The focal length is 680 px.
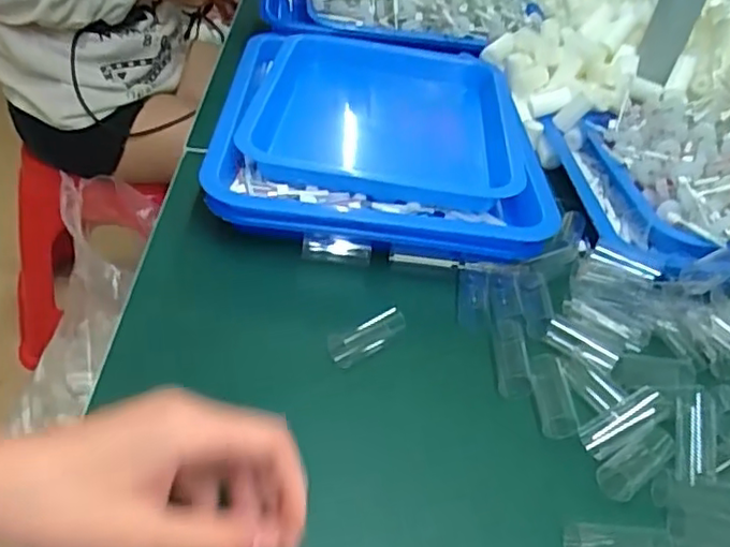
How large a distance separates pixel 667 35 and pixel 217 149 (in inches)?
18.30

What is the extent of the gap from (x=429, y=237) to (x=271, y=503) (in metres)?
0.244

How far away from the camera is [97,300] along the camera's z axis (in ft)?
3.912

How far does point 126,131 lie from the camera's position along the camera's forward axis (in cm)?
100.4

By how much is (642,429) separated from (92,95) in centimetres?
89.8

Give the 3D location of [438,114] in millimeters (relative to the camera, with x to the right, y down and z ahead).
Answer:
(78, -168, 718)

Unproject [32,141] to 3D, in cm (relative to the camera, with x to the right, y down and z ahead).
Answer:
(-50.4, -20.1, 103.1)

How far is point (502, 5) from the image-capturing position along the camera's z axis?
80.3 centimetres

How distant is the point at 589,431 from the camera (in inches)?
15.43

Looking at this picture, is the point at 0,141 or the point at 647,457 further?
the point at 0,141

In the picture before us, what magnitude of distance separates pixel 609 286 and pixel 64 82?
0.814 metres

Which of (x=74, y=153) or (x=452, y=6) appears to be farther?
(x=74, y=153)

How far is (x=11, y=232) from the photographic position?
1552mm

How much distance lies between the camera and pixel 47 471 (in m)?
0.254

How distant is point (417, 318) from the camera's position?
44.6cm

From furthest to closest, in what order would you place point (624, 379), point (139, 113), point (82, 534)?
point (139, 113) > point (624, 379) > point (82, 534)

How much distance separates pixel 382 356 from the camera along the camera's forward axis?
42.3cm

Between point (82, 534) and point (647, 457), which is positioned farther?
point (647, 457)

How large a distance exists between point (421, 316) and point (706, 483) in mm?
191

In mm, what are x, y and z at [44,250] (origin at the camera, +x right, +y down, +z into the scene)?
(-549, -40, 1164)

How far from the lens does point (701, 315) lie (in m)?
0.494

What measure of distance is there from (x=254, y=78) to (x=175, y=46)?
515mm

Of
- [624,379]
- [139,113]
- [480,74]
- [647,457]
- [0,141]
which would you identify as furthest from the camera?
[0,141]
